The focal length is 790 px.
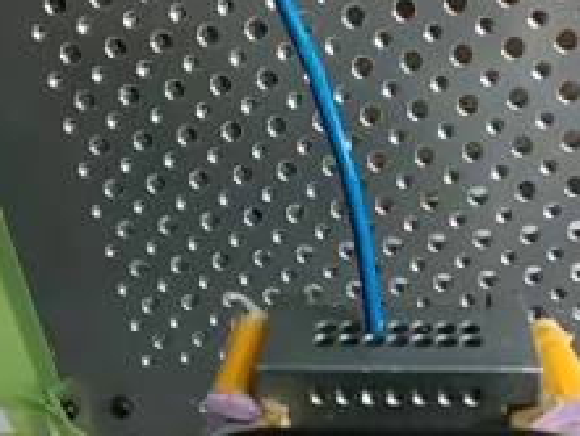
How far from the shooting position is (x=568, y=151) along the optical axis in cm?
31.1

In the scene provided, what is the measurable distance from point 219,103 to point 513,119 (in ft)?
0.400

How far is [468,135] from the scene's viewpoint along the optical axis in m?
0.318

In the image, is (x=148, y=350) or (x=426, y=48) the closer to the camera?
(x=426, y=48)

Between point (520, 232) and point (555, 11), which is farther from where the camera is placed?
point (520, 232)

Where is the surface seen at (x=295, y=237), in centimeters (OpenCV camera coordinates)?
(0.2, 0.9, 35.5)

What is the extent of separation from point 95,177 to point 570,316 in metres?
0.220

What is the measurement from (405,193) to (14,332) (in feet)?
0.692

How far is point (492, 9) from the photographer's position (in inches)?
11.65

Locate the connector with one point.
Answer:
(394, 361)

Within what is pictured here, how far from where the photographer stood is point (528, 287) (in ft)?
1.114

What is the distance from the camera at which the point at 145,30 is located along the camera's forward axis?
33.2 cm

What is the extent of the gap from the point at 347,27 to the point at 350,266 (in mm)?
106

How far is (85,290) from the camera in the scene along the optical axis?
15.45 inches

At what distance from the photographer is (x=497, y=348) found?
0.114 meters

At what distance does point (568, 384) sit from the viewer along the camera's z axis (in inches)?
4.45

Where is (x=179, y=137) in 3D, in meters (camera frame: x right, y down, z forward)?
(-0.047, -0.034, 0.348)

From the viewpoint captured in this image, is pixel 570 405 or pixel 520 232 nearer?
pixel 570 405
